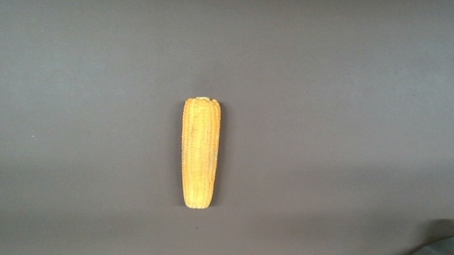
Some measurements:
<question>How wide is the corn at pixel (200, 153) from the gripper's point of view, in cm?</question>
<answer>Maybe 5.0 centimetres.</answer>
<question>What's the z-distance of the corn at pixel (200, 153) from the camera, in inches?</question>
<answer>That's 16.3 inches.</answer>
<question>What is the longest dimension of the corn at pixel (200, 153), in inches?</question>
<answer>Looks like 6.0 inches.</answer>
